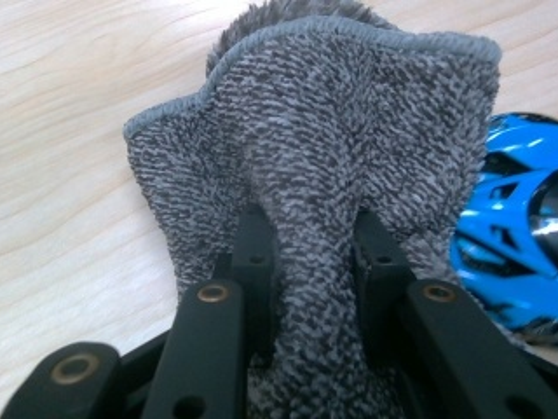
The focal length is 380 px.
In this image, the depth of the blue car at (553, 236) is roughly 10.3 cm.
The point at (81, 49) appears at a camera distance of 14.4 cm.
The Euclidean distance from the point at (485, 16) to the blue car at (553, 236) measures 10.5 cm.
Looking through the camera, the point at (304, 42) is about 8.4 cm away.
